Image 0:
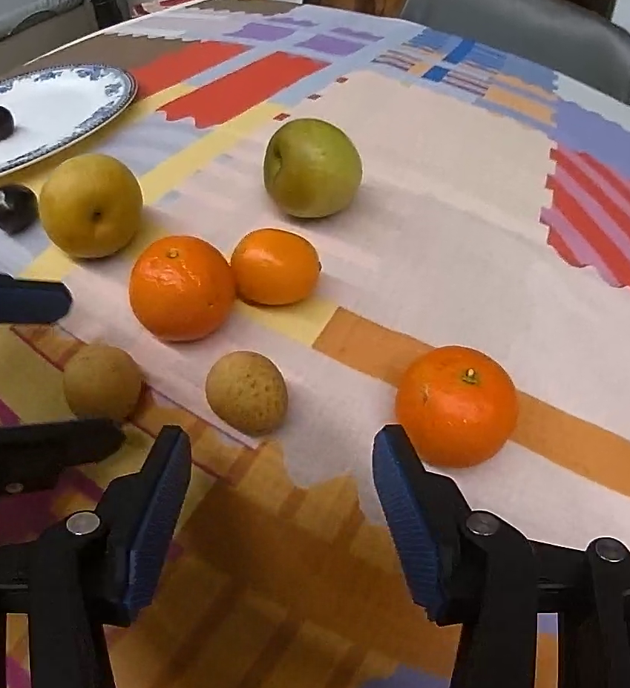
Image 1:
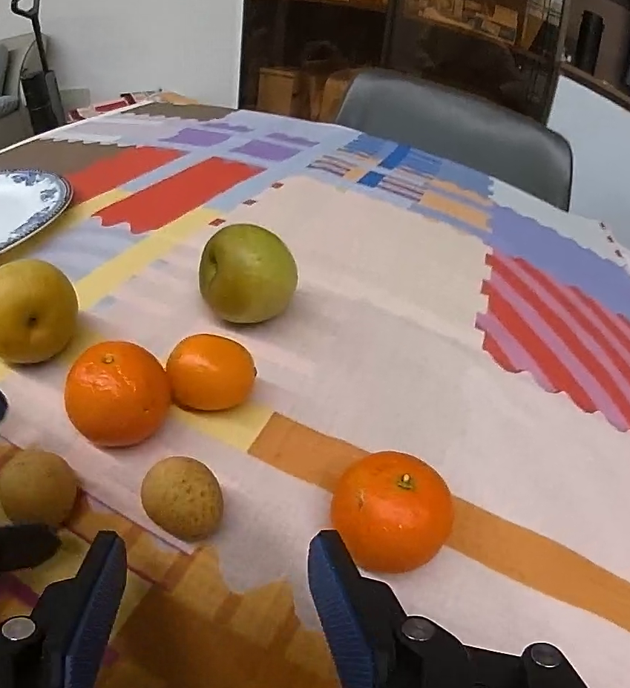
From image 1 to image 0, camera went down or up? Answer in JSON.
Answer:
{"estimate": "down"}
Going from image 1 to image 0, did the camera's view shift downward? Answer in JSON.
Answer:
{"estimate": "yes"}
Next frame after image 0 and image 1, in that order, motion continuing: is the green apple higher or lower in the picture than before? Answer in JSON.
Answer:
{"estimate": "lower"}
